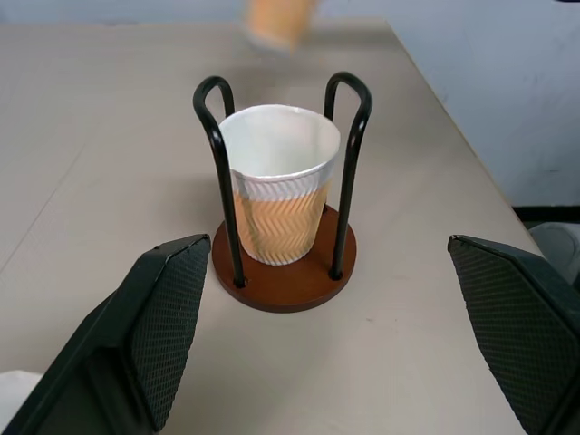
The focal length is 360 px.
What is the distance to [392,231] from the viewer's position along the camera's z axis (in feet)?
0.92

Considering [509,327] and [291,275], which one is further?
[291,275]

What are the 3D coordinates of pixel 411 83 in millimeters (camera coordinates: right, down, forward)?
(153, -172, 449)

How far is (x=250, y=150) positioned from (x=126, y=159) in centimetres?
17.1

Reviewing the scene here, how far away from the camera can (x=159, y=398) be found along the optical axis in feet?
0.23

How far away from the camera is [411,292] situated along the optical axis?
0.24 m

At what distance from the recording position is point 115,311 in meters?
0.06

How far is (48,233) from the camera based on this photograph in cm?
28.2

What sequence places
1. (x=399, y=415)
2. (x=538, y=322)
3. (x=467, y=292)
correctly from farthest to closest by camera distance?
(x=399, y=415) > (x=467, y=292) > (x=538, y=322)

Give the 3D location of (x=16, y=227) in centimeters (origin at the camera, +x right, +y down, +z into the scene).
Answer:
(-22.3, 0.6, 28.7)

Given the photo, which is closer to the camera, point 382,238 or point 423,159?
point 382,238

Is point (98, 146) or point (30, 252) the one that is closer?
point (30, 252)

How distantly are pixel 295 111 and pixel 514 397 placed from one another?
196mm

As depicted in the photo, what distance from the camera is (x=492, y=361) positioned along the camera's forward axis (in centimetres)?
8.3

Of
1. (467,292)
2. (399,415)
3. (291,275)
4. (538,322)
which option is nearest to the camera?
(538,322)

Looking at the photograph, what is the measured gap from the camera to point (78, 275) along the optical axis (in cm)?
25.4

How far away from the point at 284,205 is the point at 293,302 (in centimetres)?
6.8

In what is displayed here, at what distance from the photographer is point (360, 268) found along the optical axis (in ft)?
0.84

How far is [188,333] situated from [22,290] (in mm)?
229

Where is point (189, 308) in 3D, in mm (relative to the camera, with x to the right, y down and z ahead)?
(-25, 22, 88)

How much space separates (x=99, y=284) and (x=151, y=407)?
0.21 m

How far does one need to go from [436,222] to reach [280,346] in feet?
0.52

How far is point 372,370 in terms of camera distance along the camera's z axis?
208 mm
